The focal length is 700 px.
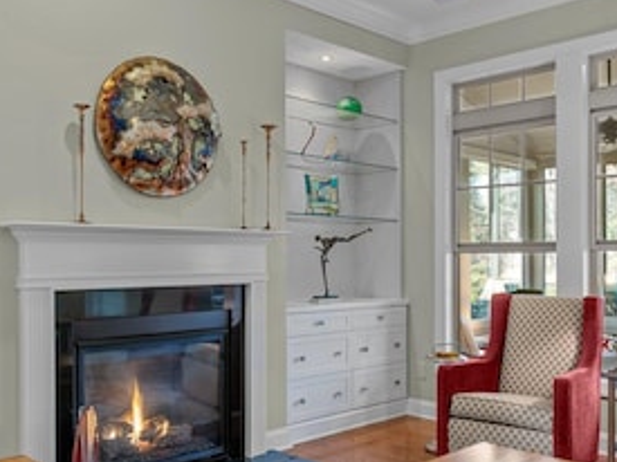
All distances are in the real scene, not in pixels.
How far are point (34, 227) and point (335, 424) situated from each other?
2.57m

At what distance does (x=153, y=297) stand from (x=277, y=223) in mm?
1063

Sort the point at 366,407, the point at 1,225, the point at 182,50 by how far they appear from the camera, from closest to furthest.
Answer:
the point at 1,225 → the point at 182,50 → the point at 366,407

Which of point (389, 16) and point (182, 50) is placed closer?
point (182, 50)

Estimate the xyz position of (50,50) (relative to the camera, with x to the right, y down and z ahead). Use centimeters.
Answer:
(-128, -89, 353)

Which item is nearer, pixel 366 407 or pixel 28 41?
pixel 28 41

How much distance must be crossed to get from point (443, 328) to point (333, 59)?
217cm

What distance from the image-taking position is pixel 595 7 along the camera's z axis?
182 inches

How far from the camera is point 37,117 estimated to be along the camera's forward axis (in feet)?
11.4

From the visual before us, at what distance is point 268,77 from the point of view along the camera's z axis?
4.51m

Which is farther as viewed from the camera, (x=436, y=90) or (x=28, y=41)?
(x=436, y=90)

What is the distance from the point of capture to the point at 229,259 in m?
4.10

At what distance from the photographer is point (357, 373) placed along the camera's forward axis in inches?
199

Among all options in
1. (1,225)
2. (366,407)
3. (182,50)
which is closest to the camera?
(1,225)

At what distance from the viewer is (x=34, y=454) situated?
3.28 meters

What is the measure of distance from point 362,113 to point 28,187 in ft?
9.25

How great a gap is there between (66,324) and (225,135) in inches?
58.9

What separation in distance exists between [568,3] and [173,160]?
9.24 feet

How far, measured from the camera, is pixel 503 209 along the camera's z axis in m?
5.15

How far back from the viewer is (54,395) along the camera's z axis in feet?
11.0

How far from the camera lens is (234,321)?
4164mm

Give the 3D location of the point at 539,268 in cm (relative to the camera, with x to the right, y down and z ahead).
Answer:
(163, 27, 497)

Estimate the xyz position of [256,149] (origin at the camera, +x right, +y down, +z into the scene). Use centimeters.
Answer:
(-32, -50, 442)
